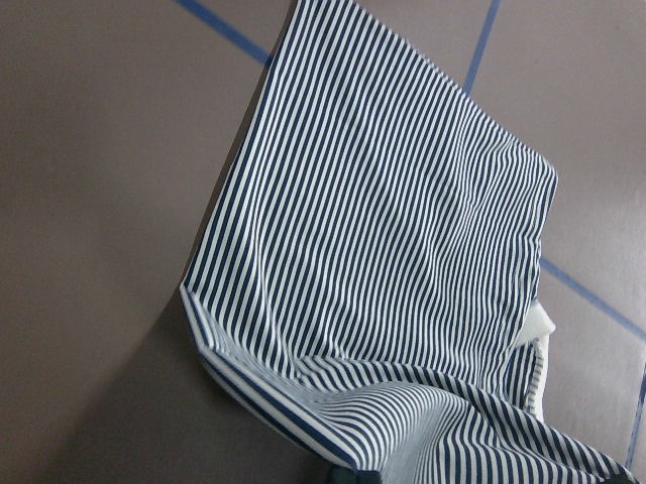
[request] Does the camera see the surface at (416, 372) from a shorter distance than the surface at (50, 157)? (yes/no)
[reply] no
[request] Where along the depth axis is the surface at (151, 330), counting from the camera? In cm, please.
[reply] about 29.3 cm
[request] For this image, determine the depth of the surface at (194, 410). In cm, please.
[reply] about 30.3 cm
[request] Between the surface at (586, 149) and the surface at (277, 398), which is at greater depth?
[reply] the surface at (586, 149)
